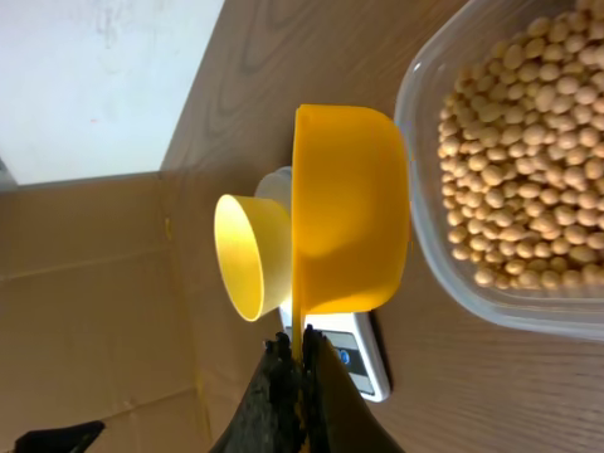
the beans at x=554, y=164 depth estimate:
0.150 metres
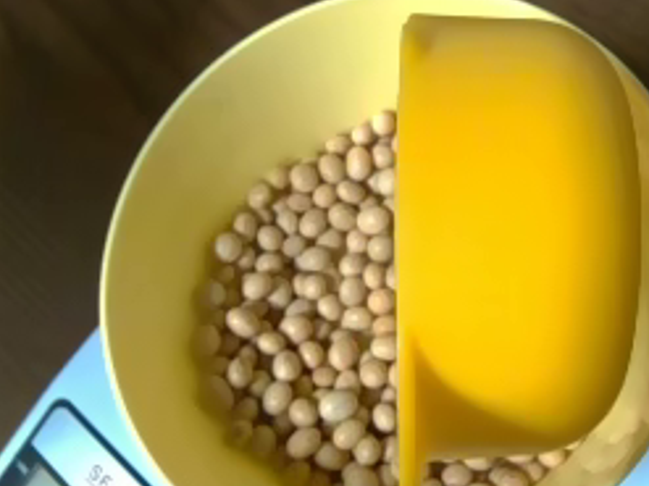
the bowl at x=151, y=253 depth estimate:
0.191 metres
